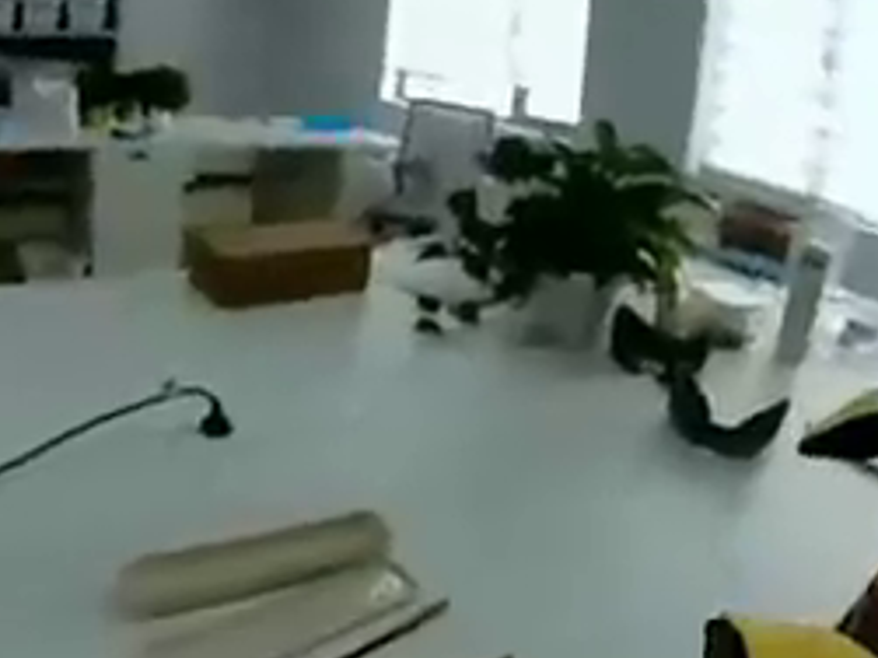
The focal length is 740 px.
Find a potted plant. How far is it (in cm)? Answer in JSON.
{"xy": [568, 222], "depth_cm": 115.2}
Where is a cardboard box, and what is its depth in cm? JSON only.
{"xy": [236, 264], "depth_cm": 121.2}
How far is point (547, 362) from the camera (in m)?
1.124
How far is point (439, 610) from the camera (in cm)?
57.4
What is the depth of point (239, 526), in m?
0.666
